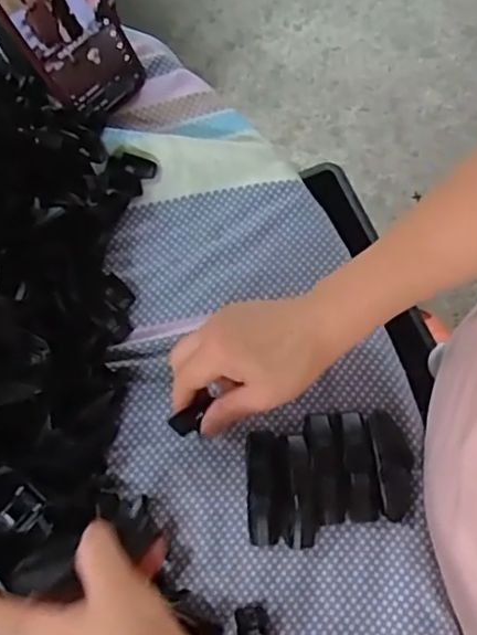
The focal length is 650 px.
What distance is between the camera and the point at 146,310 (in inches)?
19.95

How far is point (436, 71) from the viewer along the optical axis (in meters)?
1.57

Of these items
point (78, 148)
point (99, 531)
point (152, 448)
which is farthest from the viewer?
point (78, 148)

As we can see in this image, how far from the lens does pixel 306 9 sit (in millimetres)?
1599

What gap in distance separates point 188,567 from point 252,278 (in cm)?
21.2

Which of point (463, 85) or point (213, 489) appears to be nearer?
point (213, 489)

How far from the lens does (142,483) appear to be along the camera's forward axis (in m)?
0.47

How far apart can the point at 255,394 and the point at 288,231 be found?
0.17m

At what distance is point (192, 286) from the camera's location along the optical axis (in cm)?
51.3

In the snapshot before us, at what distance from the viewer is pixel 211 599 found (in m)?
0.44

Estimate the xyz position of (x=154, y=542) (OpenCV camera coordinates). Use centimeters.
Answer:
(-4.7, 12.7, 37.9)

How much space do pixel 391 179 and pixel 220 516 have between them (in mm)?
1114

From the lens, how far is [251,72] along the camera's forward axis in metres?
1.57

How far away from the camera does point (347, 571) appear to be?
0.44 meters

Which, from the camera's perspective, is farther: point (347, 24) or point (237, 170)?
point (347, 24)

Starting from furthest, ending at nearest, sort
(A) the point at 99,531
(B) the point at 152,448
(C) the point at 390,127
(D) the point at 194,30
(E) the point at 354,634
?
(D) the point at 194,30 → (C) the point at 390,127 → (B) the point at 152,448 → (E) the point at 354,634 → (A) the point at 99,531

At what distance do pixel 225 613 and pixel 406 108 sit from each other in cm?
131.6

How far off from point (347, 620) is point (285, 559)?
0.05m

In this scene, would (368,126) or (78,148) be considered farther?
(368,126)

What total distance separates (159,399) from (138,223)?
146 mm

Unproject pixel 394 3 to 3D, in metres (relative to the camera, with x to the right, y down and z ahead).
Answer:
(0.395, -0.795, 1.575)

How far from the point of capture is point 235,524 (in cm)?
45.7

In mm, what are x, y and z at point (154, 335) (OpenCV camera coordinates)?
(-63, 13, 496)
